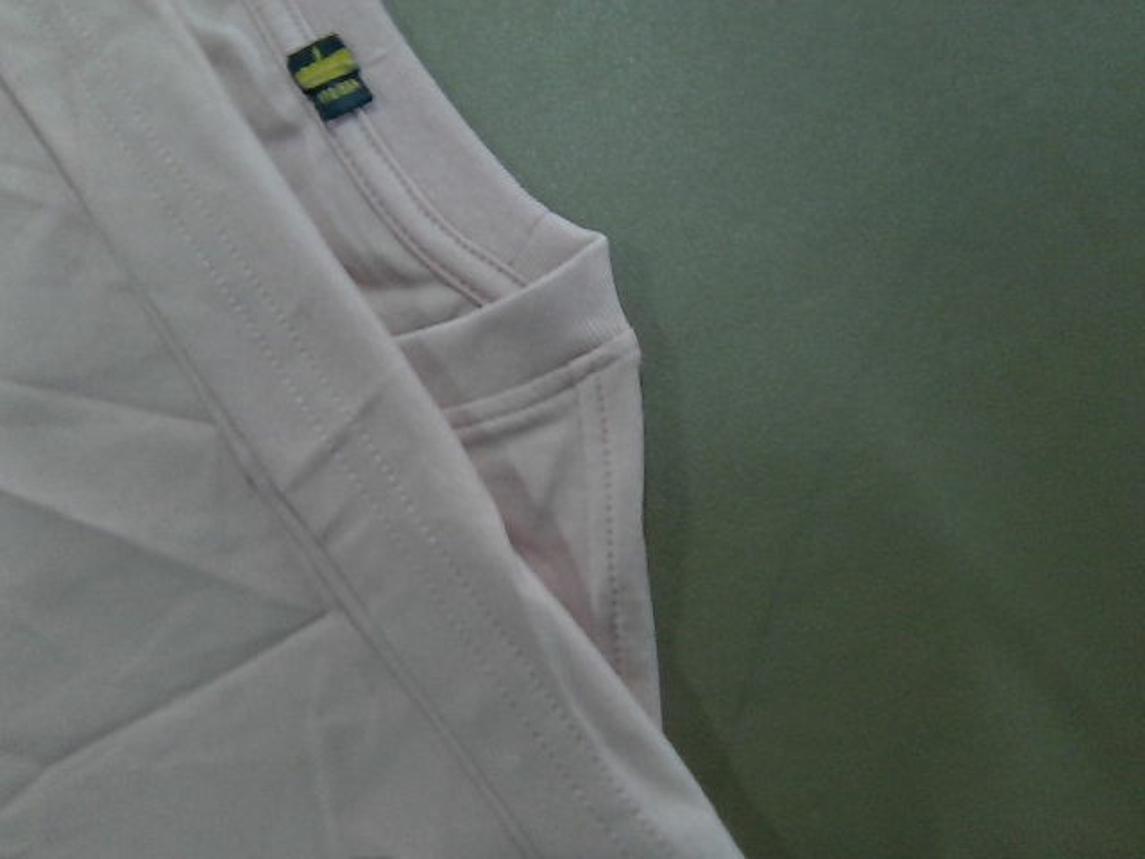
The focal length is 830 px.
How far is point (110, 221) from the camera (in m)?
0.162
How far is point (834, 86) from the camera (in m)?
0.164
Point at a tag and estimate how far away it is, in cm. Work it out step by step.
Location: (331, 81)
Endpoints: (303, 91), (357, 64)
Size in the image = √((357 − 303)² + (91 − 64)²) = 60 px
Physical size ≈ 1.2 cm
Depth = focal length × physical size ÷ size in the image = 830 × 1.2 ÷ 60 = 16.6 cm
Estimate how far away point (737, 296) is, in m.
0.160
